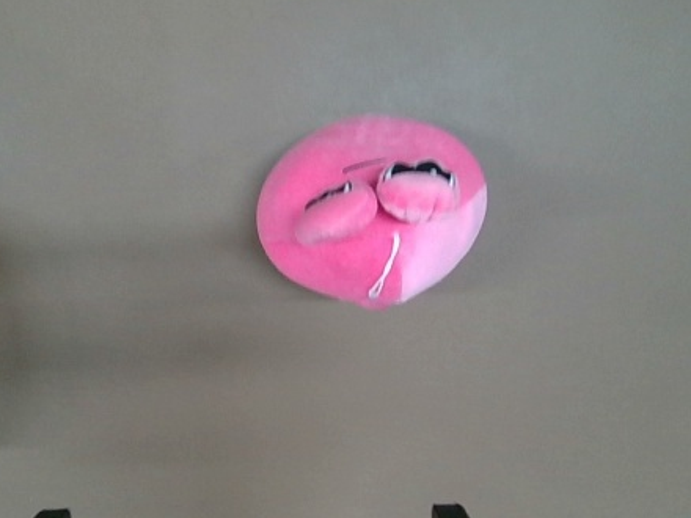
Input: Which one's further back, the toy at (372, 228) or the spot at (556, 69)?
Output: The spot at (556, 69).
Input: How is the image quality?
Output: The image is slightly soft and dimly lit, with faint shadows on the surface.
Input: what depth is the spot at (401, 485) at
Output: 644 mm.
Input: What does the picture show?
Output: A round pink plush toy with a small white loop of string lies on a plain greyish surface, with two dark tips at the bottom edge.
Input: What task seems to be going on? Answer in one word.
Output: Grasping
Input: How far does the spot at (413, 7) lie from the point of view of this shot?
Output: 567 mm.
